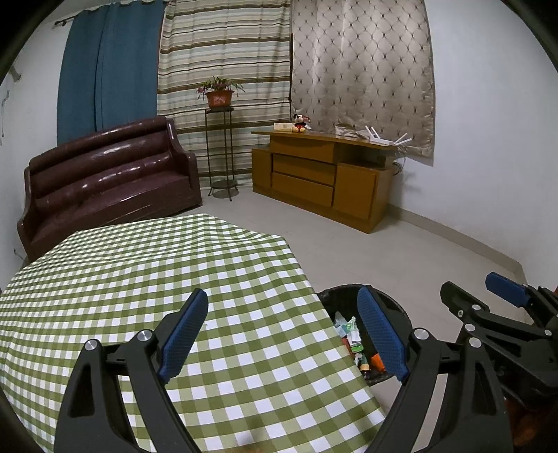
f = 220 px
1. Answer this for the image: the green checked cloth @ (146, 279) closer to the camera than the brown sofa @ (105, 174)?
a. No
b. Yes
b
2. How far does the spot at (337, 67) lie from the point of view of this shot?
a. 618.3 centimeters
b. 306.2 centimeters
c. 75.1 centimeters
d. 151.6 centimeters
d
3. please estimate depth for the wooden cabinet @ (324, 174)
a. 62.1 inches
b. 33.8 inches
a
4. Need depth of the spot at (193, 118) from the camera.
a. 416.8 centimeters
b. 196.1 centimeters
b
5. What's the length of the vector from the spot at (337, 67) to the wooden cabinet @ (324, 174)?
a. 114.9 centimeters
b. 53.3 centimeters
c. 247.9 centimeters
a
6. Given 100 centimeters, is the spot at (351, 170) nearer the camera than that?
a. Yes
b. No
b
